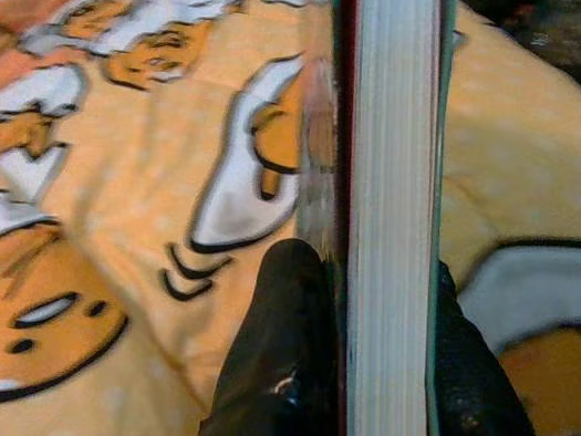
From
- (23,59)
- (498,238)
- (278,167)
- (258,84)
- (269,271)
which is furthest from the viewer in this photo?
(23,59)

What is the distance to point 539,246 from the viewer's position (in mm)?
240

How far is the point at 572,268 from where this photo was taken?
238 mm

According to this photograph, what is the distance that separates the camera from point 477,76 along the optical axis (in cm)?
32.2

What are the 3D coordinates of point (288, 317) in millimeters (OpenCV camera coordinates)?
(0, 15, 68)

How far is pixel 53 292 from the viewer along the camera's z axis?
0.241 metres

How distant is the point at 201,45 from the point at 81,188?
0.639 ft

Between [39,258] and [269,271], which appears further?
[39,258]

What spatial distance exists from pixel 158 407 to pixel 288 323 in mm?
183

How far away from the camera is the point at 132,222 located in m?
0.293

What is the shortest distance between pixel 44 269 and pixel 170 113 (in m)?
0.166

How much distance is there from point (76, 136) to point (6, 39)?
31.8 centimetres

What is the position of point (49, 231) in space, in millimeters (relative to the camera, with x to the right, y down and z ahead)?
(-150, 9, 285)

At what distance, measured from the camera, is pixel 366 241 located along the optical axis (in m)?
0.060

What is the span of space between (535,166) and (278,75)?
0.669 feet

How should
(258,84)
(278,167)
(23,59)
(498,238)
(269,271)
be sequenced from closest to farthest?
(269,271), (498,238), (278,167), (258,84), (23,59)

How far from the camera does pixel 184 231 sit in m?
0.281

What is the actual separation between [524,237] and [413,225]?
21.4 cm

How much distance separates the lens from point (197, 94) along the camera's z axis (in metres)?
0.377

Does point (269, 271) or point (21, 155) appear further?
point (21, 155)

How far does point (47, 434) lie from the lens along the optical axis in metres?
0.196

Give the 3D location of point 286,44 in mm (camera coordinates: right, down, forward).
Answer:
(-4, -152, 397)

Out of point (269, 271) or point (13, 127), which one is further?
point (13, 127)
